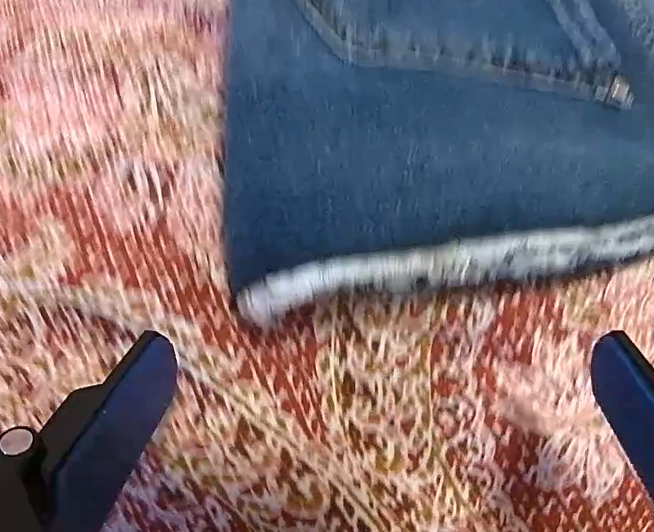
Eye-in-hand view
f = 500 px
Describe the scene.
A blue denim garment with a pale, frayed edge lies on a patterned fabric surface in red, pink and cream. Two dark gripper fingers reach in from the lower left and lower right. The picture is somewhat blurry.
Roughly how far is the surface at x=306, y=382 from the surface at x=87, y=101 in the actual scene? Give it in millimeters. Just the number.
114
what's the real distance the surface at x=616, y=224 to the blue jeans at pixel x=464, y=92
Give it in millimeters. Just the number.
62
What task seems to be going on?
Possibly picking up or folding clothing.
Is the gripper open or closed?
Open.
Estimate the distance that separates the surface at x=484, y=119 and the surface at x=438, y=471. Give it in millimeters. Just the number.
98
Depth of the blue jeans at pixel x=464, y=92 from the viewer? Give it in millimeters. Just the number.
140
